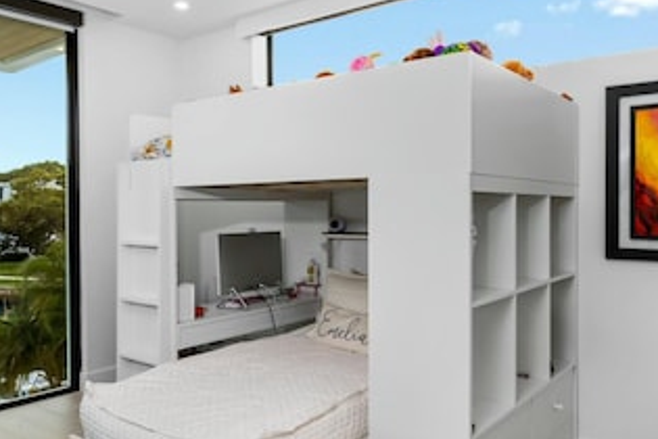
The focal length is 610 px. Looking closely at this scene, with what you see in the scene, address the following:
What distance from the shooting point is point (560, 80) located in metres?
3.21

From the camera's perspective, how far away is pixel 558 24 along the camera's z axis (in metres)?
3.25

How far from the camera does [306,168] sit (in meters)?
2.53

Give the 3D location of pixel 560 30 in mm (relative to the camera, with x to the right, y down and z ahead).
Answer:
(1152, -958, 3242)

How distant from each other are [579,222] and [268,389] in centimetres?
179

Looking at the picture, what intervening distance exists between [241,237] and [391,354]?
1845mm

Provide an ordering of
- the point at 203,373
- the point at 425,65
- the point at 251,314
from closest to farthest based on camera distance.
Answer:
the point at 425,65
the point at 203,373
the point at 251,314

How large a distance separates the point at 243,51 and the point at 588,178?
8.12 ft

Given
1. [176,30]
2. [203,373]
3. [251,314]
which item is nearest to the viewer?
[203,373]

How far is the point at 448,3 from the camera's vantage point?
356 centimetres

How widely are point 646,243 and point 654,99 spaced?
0.66m

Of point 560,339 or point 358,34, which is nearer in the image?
point 560,339

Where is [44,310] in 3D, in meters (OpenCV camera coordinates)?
(-1.96, 0.62, 3.99)

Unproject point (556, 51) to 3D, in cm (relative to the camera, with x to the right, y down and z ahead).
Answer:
(114, -86, 326)

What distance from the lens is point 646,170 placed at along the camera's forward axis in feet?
9.78

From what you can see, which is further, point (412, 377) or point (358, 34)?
point (358, 34)

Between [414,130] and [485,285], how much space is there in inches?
29.7

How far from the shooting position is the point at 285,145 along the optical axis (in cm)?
262

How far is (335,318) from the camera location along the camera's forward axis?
328cm

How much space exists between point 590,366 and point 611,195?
848mm

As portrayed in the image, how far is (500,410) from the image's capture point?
2410 mm

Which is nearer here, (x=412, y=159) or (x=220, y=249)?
(x=412, y=159)

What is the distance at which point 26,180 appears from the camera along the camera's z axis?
3.87 metres
